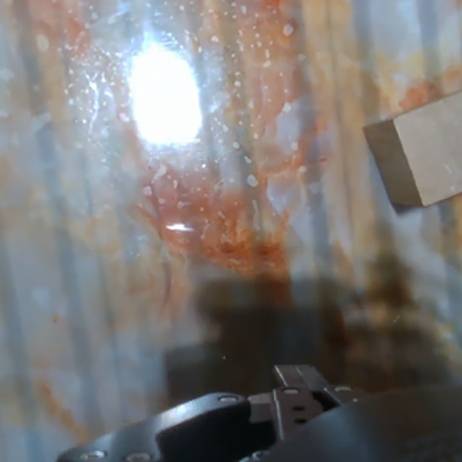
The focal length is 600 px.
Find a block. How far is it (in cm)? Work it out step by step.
Position in the image: (438, 146)
Endpoints: (424, 106), (457, 194)
Apparent span = √((457 - 424)² + (194 - 106)²) = 94 px
True span ≈ 5.7 cm
Distance from the camera = focal length × true span / apparent span = 600 × 5.7 / 94 = 36.4 cm
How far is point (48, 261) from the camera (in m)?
0.424
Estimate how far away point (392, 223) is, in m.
0.427
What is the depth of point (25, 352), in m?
0.431
